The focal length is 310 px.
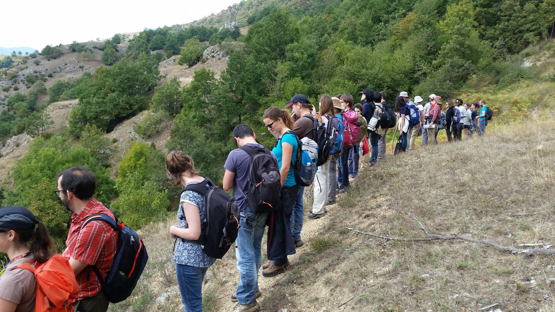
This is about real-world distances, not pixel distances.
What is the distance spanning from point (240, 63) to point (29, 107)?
70.0 m

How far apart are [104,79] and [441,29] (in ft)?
188

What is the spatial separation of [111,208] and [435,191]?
2979 cm

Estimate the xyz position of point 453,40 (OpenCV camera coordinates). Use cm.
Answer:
(1757, -1159, 3112)

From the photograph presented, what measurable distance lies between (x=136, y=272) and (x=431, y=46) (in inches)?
1568

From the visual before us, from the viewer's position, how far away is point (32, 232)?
76.5 inches

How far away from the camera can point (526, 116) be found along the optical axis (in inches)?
629

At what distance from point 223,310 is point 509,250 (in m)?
3.10

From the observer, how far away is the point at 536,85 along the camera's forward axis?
21.3 metres

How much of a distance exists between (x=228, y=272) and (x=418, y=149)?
618 centimetres

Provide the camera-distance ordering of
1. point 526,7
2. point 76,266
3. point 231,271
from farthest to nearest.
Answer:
point 526,7 → point 231,271 → point 76,266

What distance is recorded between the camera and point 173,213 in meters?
16.4

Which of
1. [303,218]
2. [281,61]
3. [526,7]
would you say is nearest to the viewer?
[303,218]

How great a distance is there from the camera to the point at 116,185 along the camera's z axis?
1094 inches

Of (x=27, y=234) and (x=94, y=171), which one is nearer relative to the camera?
(x=27, y=234)

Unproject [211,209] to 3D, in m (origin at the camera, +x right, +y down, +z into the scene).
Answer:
(-0.56, 0.45, 2.62)

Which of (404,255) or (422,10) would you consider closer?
(404,255)

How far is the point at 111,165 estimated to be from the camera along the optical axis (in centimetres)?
4283

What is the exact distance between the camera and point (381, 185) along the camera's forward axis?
19.8 feet

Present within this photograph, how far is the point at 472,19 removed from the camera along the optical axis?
36.5 m

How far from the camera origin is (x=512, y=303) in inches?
93.0

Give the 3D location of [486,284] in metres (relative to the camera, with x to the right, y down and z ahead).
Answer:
(1.76, 1.09, 2.61)
